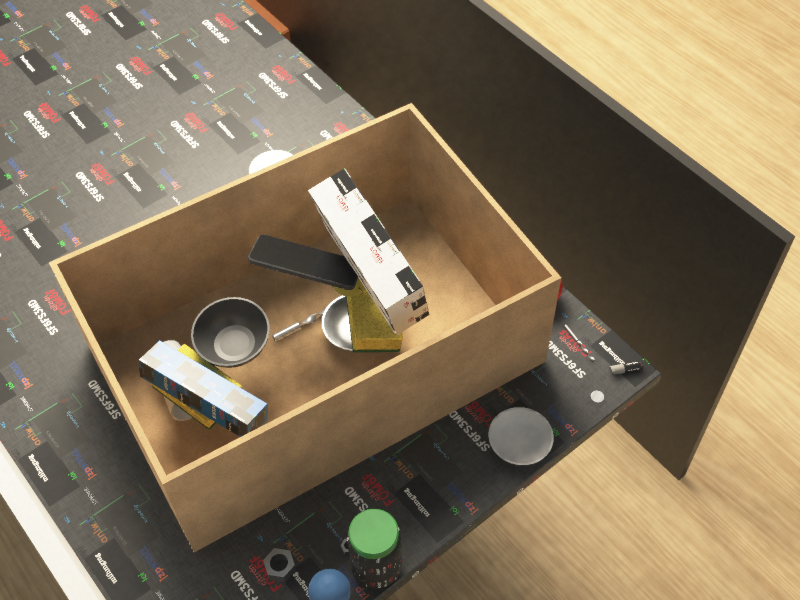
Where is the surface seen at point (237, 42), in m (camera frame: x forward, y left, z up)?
(2.089, 0.319, 0.505)

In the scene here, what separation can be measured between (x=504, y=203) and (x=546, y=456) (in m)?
0.769

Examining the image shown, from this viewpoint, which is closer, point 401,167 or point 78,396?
point 78,396

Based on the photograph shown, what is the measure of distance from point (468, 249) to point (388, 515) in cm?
50.2

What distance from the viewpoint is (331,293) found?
68.30 inches

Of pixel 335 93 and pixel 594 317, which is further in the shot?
pixel 335 93

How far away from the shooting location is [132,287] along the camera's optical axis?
5.339ft

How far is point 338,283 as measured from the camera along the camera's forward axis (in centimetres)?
154.1

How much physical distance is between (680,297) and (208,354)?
2.755ft

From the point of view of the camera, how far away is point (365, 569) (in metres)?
1.396

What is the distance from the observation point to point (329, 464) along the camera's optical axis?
151.4 centimetres

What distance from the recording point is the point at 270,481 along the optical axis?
1.455 metres

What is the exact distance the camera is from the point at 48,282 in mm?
1760

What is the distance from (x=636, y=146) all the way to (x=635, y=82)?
126.1cm

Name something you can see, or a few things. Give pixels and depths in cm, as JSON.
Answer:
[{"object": "phone", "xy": [303, 262], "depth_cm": 156.4}, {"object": "box", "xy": [370, 251], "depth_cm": 142.8}]

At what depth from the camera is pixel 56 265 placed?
1.504m

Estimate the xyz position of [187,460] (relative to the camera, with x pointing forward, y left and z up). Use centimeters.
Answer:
(156.6, 31.2, -23.6)

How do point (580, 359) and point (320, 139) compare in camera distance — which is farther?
point (320, 139)
